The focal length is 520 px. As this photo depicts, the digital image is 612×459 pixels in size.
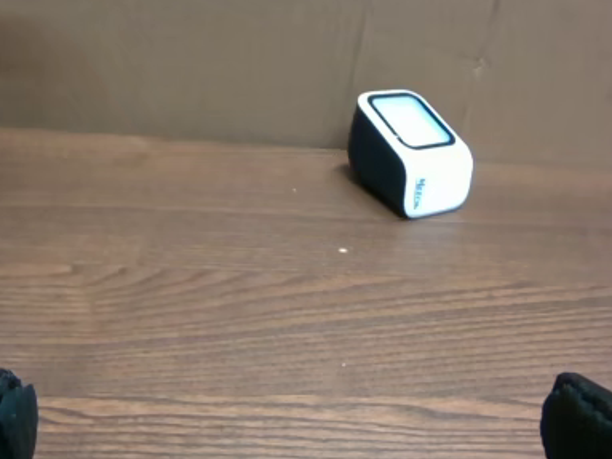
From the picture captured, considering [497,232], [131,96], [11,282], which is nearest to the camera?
[11,282]

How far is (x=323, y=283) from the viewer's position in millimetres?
408

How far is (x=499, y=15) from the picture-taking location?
0.59 m

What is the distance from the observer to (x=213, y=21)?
0.55 metres

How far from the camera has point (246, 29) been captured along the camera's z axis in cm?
56.1

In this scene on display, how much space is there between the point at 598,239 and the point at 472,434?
32.1cm

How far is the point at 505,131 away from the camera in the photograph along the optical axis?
664mm

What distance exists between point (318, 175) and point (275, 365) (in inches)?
11.23

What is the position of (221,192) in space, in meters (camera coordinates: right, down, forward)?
(-0.084, -0.037, 0.509)

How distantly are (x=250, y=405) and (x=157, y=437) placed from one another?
55mm

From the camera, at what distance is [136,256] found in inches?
15.75

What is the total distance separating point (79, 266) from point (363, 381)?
0.730ft

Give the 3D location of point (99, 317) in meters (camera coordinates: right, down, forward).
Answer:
(-0.137, 0.058, 0.338)

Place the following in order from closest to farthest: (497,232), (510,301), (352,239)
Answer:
(510,301) < (352,239) < (497,232)

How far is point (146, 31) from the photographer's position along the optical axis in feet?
1.80

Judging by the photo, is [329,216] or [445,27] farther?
[445,27]

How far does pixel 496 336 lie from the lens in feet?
1.26

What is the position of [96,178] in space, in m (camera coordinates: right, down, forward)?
(-0.207, -0.051, 0.499)

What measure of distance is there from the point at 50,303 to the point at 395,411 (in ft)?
0.77

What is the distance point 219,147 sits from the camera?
60.0 centimetres

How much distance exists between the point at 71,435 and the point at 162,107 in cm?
41.8

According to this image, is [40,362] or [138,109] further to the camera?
[138,109]

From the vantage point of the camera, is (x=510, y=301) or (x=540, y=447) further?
(x=510, y=301)
